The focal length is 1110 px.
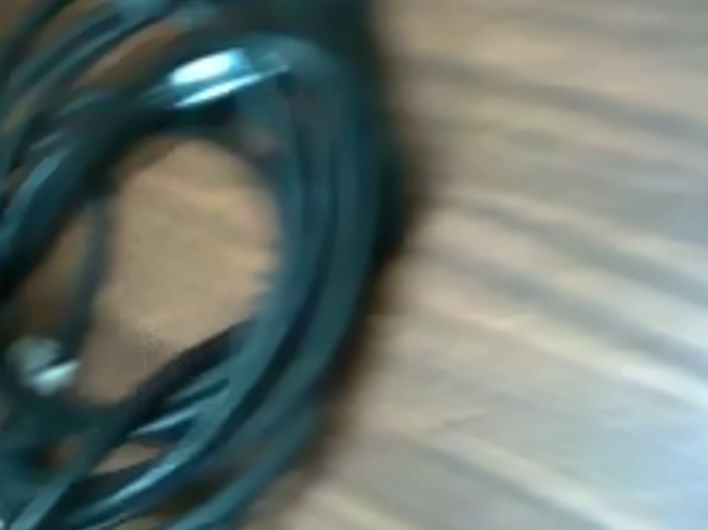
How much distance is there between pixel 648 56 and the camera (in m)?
0.18

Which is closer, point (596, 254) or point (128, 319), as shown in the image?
point (596, 254)

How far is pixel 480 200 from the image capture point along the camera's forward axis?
0.614 feet

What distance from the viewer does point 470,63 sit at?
0.19 meters

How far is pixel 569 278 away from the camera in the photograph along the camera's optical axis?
0.18 m

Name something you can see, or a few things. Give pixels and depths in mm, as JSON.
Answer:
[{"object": "coil", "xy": [145, 282], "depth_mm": 218}]

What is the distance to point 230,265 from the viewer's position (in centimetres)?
20.9

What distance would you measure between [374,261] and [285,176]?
0.02 m

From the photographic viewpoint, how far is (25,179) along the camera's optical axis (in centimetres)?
22.6

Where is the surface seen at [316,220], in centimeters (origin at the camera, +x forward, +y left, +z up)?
(18.5, 0.7, 0.7)

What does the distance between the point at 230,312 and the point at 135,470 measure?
34 mm

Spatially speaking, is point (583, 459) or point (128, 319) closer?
point (583, 459)

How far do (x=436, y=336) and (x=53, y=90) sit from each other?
9.7 cm

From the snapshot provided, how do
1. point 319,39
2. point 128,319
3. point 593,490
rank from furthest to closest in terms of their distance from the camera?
point 128,319 → point 319,39 → point 593,490

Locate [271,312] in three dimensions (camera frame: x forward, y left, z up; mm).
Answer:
(185, 14, -8)

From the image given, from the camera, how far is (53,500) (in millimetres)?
193

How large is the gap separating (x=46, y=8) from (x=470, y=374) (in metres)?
0.12

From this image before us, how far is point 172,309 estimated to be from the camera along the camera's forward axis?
214 mm
